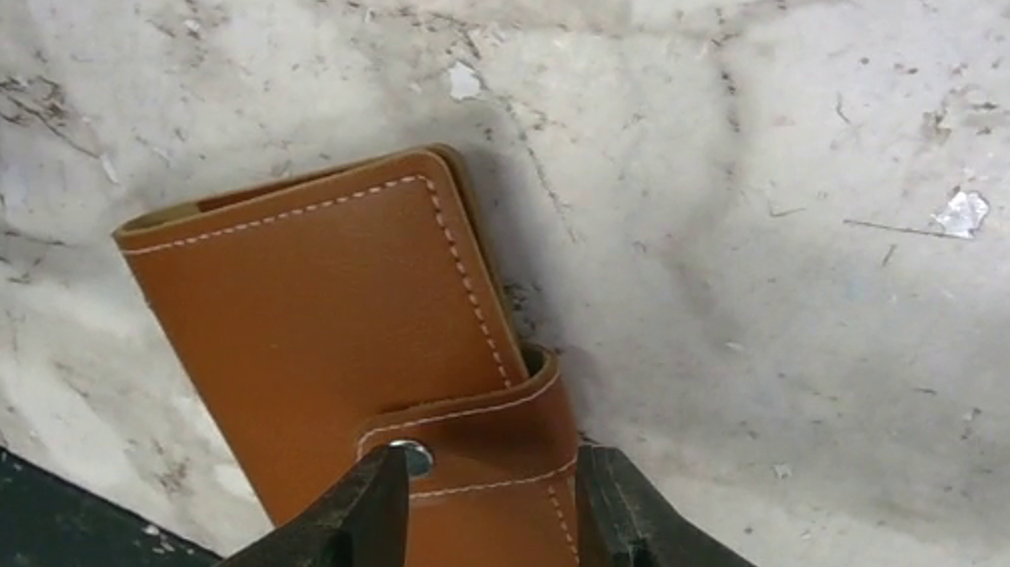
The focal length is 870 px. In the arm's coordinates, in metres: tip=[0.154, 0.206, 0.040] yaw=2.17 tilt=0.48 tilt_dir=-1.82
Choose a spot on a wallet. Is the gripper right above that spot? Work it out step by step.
Wallet: pixel (317, 281)
Going straight down, the gripper lands at: (513, 431)
Error right in the image ≈ -0.035 m
Error up in the image ≈ 0.025 m
Image right, in the arm's axes = (cos(yaw), sin(yaw)) = (cos(2.17), sin(2.17)) = (-0.564, 0.826)
Image up, in the arm's axes = (-sin(yaw), cos(yaw)) = (-0.826, -0.564)
Move = error right * image right + error up * image up = -0.035 * (-0.564, 0.826) + 0.025 * (-0.826, -0.564) = (-0.001, -0.043) m
New position = tip + move = (0.154, 0.206) + (-0.001, -0.043) = (0.153, 0.163) m
Length of the move = sqrt((-0.001)^2 + (-0.043)^2) = 0.043 m
Lined up (within 0.02 m)? 0.043 >= 0.02, so no
